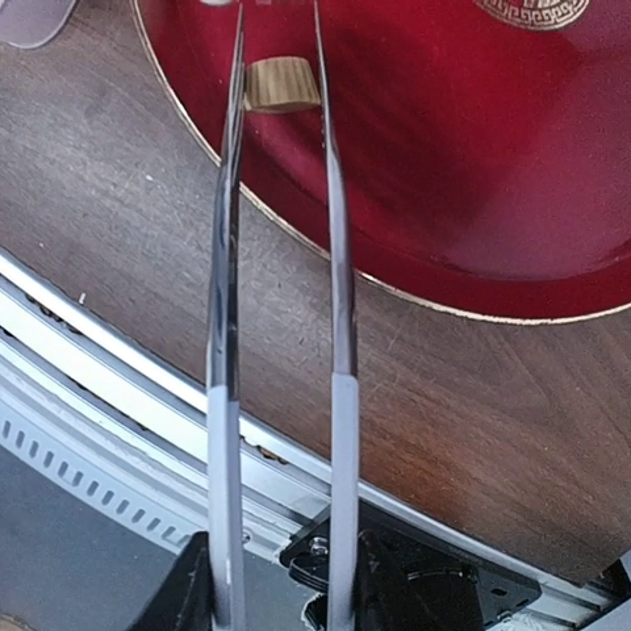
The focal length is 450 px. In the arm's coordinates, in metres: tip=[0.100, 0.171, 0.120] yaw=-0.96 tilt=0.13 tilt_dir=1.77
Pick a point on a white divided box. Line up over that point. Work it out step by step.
White divided box: at (17, 23)
Spot straight below the gripper: (312, 345)
Gap right in the image ≈ -0.110 m
Gap up in the image ≈ 0.145 m
Image right, in the arm's axes = (cos(yaw), sin(yaw)) = (cos(-0.96), sin(-0.96)) = (0.574, -0.819)
Image up, in the arm's axes = (-sin(yaw), cos(yaw)) = (0.819, 0.574)
Move = gap right × image right + gap up × image up = -0.110 × (0.574, -0.819) + 0.145 × (0.819, 0.574) = (0.056, 0.173) m
New position = tip + move = (0.100, 0.171) + (0.056, 0.173) = (0.156, 0.344) m
Length of the move = √(0.056² + 0.173²) = 0.182 m
Lined up before the move (within 0.02 m)? 0.182 ≥ 0.02, so no
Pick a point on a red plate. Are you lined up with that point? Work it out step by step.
Red plate: at (517, 158)
Spot straight below the gripper: (312, 345)
Gap right in the image ≈ 0.083 m
Gap up in the image ≈ 0.085 m
Image right, in the arm's axes = (cos(yaw), sin(yaw)) = (cos(-0.96), sin(-0.96)) = (0.574, -0.819)
Image up, in the arm's axes = (-sin(yaw), cos(yaw)) = (0.819, 0.574)
Move = gap right × image right + gap up × image up = 0.083 × (0.574, -0.819) + 0.085 × (0.819, 0.574) = (0.117, -0.019) m
New position = tip + move = (0.100, 0.171) + (0.117, -0.019) = (0.217, 0.152) m
Length of the move = √(0.117² + (-0.019)²) = 0.119 m
Lined up (within 0.02 m)? 0.119 ≥ 0.02, so no
